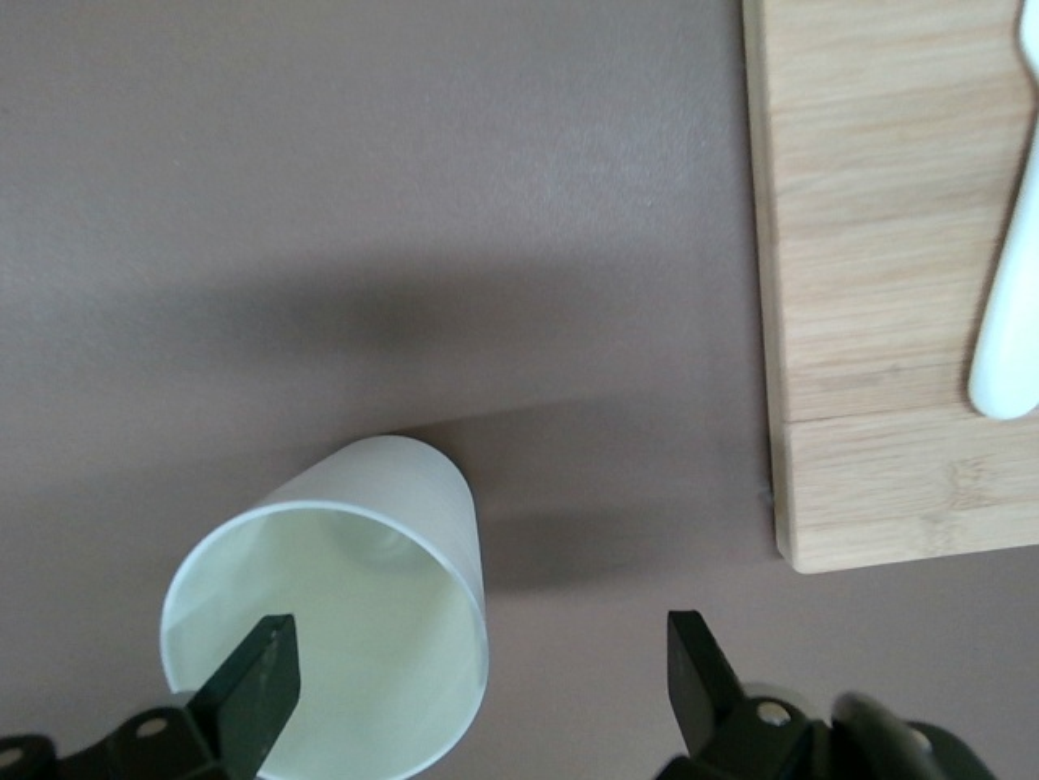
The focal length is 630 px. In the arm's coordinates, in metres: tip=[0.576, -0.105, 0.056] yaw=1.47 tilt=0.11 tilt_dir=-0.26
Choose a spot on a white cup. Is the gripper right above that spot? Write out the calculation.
White cup: at (362, 548)
Going straight down, the gripper lands at: (481, 621)
Error right in the image ~ -0.047 m
Error up in the image ~ -0.010 m, ignoring height (the point only appears above the landing spot because of the viewpoint)
Image right, in the arm's axes = (cos(yaw), sin(yaw)) = (cos(1.47), sin(1.47)) = (0.101, 0.995)
Image up, in the arm's axes = (-sin(yaw), cos(yaw)) = (-0.995, 0.101)
Move = error right * image right + error up * image up = -0.047 * (0.101, 0.995) + (-0.010) * (-0.995, 0.101) = (0.005, -0.048) m
Goal = tip + move = (0.576, -0.105) + (0.005, -0.048) = (0.581, -0.153) m
Length of the move = sqrt(0.005**2 + (-0.048)**2) = 0.048 m
Lined up (within 0.02 m)? 0.048 >= 0.02, so no
